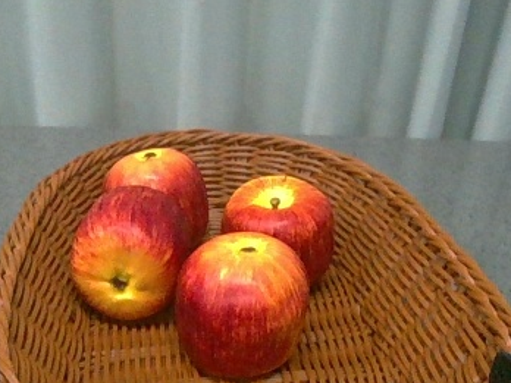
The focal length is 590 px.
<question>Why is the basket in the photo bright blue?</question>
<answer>It isn't blue; it's brown.</answer>
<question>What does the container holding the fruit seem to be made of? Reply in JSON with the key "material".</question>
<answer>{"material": "wicker"}</answer>
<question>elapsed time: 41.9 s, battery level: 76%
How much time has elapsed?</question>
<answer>The elapsed time is 41.9 seconds.</answer>
<question>how much distance between gripper fingers and the apples at pixel column 219, row 263</question>
<answer>18.0 cm</answer>
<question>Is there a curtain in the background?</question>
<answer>Yes, there is.</answer>
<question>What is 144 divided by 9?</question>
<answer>It's 16.</answer>
